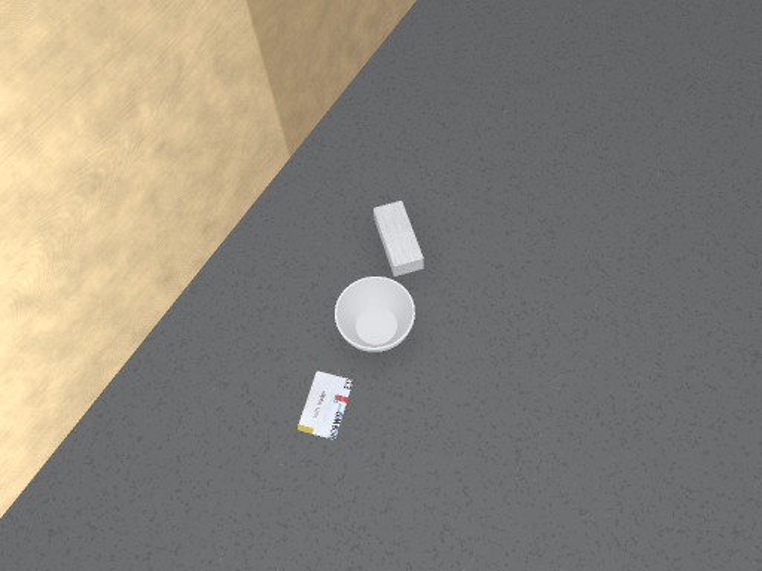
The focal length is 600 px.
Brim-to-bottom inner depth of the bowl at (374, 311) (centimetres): 4.7
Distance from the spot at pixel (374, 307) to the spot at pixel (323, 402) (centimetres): 15.6
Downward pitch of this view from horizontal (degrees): 63
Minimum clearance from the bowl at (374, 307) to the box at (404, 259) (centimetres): 3.4
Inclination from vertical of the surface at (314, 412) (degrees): 90
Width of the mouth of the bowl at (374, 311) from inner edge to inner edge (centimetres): 10.5
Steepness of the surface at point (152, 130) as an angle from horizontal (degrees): 90
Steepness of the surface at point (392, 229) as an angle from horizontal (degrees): 1
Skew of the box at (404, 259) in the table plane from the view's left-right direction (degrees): 74
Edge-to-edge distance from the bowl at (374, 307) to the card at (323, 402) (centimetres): 4.6
